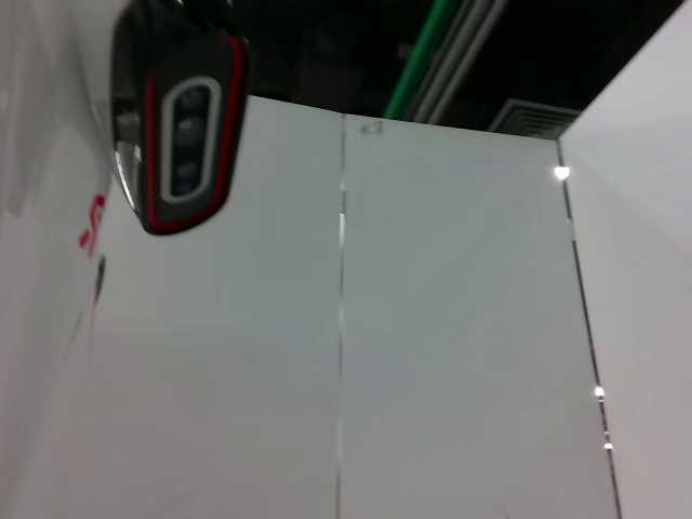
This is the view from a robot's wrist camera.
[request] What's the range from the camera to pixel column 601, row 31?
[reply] 2401mm
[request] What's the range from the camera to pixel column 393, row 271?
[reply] 1009mm
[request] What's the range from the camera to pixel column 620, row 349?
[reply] 984mm
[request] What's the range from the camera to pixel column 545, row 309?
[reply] 1033mm
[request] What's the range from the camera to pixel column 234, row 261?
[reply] 965mm
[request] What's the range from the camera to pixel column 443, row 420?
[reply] 918mm
